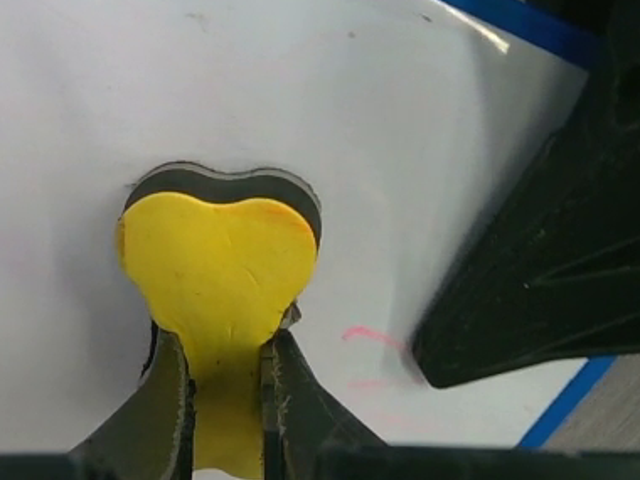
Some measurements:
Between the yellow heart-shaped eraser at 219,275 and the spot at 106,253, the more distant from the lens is the spot at 106,253.
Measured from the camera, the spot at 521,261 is 132 millimetres away.
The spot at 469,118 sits 131 millimetres from the camera.
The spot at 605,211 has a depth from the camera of 124 millimetres.
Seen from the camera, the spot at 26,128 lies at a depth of 128 millimetres.
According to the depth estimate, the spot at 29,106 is 126 millimetres from the camera.
